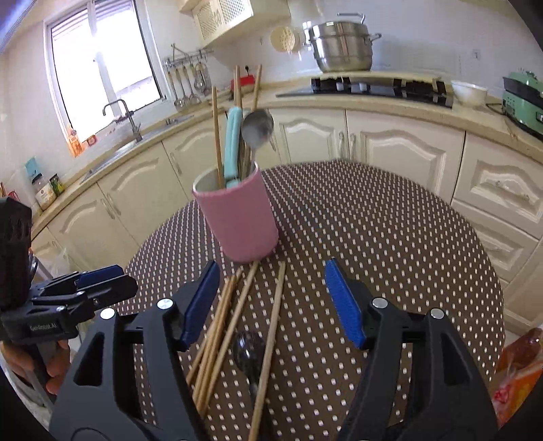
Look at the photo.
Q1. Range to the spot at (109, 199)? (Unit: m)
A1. approximately 0.866 m

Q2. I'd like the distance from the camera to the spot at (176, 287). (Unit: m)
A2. approximately 0.249 m

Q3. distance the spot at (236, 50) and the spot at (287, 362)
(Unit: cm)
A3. approximately 210.2 cm

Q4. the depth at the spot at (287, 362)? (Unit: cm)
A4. approximately 15.3 cm

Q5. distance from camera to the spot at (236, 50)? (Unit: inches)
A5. approximately 58.2 in

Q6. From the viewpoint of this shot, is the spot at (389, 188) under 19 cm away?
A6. no

